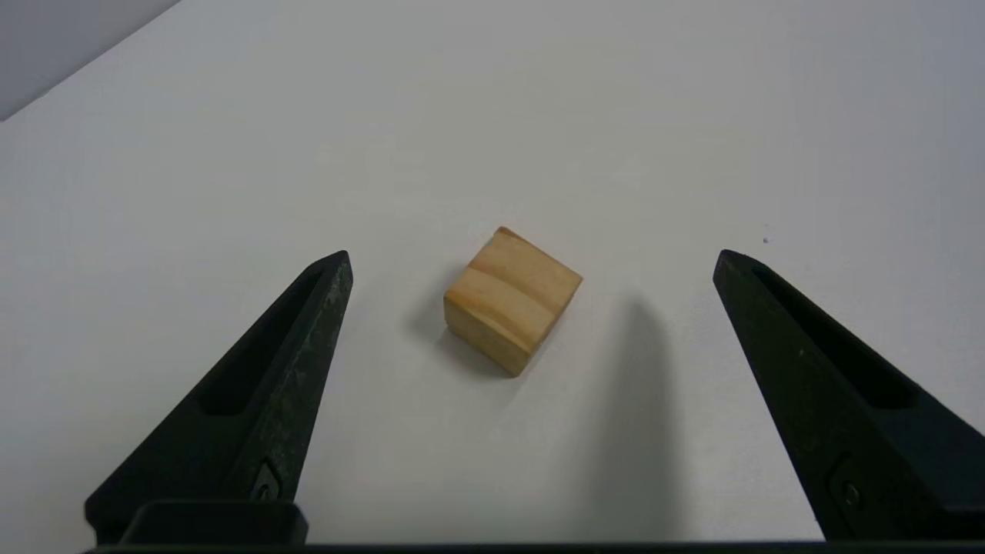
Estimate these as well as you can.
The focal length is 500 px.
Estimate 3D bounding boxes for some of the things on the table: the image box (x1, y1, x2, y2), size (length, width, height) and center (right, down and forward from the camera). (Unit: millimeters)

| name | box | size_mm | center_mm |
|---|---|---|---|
| wooden cube | [444, 227, 583, 376] | [27, 25, 26] | [4, 9, 133] |

